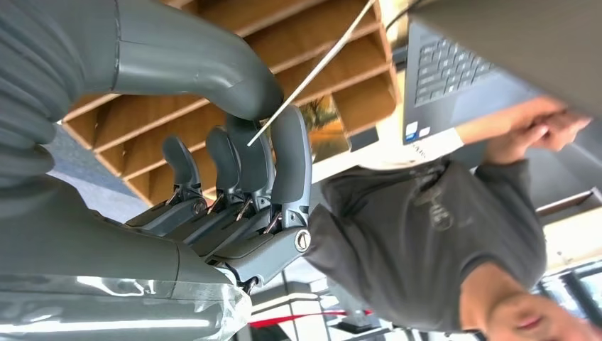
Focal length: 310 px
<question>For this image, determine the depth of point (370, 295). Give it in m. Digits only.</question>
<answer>0.467</answer>
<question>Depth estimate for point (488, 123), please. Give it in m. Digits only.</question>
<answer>0.432</answer>
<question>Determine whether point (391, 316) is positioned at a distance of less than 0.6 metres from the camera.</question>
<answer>yes</answer>
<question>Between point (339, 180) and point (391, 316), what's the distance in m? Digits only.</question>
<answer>0.243</answer>
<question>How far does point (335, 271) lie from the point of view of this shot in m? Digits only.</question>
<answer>0.485</answer>
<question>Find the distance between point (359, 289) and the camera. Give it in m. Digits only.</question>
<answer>0.473</answer>
